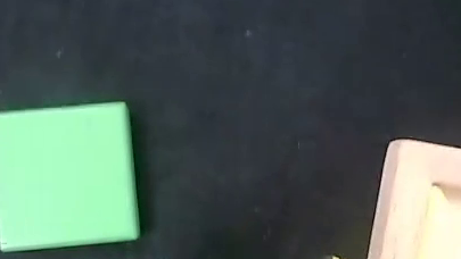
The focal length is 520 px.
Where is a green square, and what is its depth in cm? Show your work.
Pixel: (63, 175)
Edge pixels: (57, 108), (69, 247)
Span in pixels = sqrt((69 - 57)**2 + (247 - 108)**2) = 140 px
True span ~ 3.5 cm
Distance = focal length * true span / span in pixels = 520 * 3.5 / 140 = 13.0 cm
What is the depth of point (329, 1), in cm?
14.1
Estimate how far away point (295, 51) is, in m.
0.141
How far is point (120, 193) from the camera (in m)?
0.131
